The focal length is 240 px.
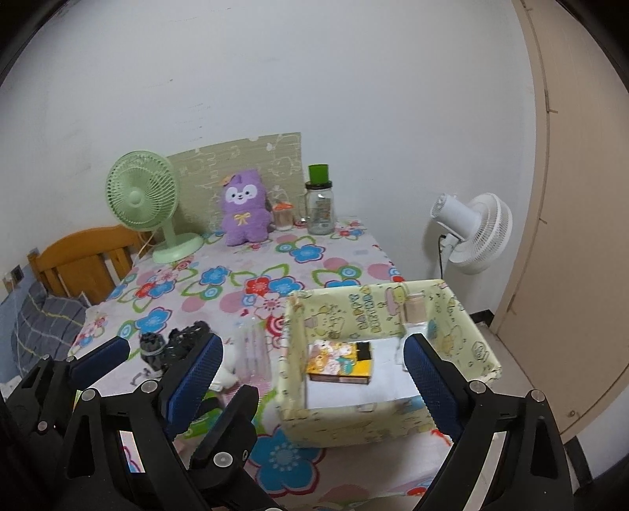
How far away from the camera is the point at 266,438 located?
214mm

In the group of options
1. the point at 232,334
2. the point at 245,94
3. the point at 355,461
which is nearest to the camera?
the point at 355,461

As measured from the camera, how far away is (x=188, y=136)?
0.59 m

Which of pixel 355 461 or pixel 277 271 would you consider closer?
pixel 355 461

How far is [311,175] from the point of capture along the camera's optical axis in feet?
1.93

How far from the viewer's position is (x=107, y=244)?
2.222 feet

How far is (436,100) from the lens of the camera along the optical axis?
0.59m

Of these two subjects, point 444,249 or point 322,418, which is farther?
point 444,249

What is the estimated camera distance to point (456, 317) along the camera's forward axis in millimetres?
231

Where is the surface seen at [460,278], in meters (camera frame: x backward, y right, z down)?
(-0.983, 0.691, 0.042)

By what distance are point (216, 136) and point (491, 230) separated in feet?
2.82

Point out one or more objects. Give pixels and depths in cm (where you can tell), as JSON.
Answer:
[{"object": "door", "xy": [582, 236]}, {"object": "yellow box", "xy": [464, 315], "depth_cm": 21.8}]

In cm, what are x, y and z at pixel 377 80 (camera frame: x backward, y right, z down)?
(-55.9, 19.9, -58.1)

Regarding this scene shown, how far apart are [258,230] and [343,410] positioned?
1.817 feet

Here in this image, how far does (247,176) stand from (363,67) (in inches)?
19.82

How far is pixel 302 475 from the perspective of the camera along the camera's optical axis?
0.17 m

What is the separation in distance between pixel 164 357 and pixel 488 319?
156.1 cm

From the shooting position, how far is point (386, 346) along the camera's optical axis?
0.988 ft
